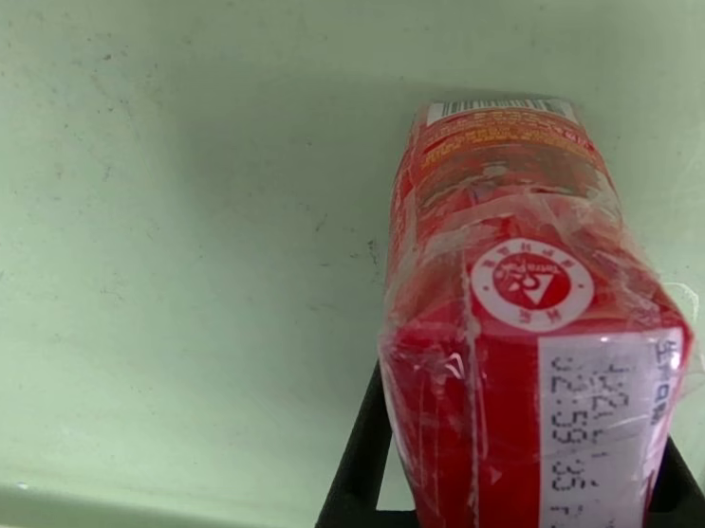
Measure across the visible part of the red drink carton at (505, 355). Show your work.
Real size ≈ 3.1 cm
Endpoints: (380, 355), (691, 355)
Size in the image = 691 - 380 = 311 px
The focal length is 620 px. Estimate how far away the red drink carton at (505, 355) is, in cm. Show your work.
Depth = focal length * real size / size in the image = 620 * 3.1 / 311 = 6.2 cm
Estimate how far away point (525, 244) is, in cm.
6.6
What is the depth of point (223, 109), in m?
0.133
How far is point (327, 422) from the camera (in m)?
0.178
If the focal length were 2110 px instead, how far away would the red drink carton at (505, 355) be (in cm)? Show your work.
Depth = focal length * real size / size in the image = 2110 * 3.1 / 311 = 21.0 cm
